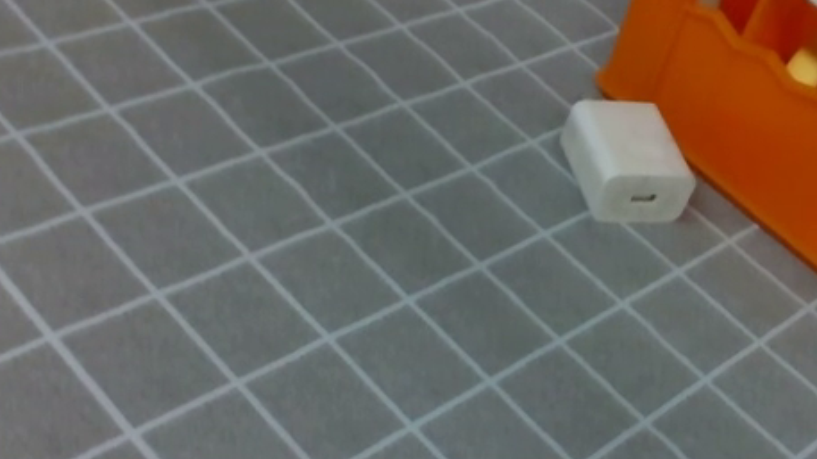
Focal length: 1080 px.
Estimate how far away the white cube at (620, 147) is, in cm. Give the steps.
Real size: about 6.1 cm
Opposite edges: (600, 102), (654, 221)
Size in pixels = sqrt((654 - 600)^2 + (221 - 102)^2) = 131 px
Distance from the camera = focal length * real size / size in pixels = 1080 * 6.1 / 131 = 50.3 cm
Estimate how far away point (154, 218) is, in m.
0.42
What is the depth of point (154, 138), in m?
0.45
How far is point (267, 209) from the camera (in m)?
0.44
